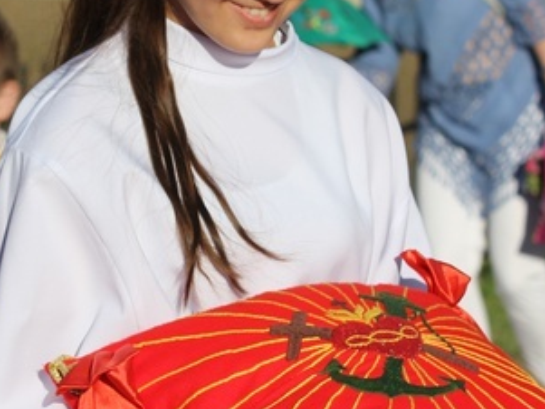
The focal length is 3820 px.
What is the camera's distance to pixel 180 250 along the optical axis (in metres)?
5.07

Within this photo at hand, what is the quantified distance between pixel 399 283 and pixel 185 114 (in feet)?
1.88

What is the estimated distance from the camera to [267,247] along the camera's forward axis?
5.17m

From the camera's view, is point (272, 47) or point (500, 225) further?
point (500, 225)

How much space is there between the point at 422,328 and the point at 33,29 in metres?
18.0

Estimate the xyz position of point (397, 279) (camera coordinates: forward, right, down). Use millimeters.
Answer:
(5643, 184, 111)

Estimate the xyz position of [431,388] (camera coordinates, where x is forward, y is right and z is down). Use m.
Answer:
(4.78, 0.20, 0.23)

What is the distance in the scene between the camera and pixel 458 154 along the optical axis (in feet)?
42.4

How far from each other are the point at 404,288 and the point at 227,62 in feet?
1.31

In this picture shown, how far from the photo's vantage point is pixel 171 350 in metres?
4.86

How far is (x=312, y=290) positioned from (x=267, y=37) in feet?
1.25

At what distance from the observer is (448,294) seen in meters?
5.44

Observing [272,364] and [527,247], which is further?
[527,247]

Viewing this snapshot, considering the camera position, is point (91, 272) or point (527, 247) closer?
point (91, 272)

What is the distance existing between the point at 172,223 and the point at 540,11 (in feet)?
25.5

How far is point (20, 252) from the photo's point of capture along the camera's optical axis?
4973mm

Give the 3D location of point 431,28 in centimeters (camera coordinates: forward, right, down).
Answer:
(1290, 54, -60)

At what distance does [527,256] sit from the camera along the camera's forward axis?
12786mm

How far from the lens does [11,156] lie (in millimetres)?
5156

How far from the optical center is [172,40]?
5302 mm

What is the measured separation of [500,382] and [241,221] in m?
0.45
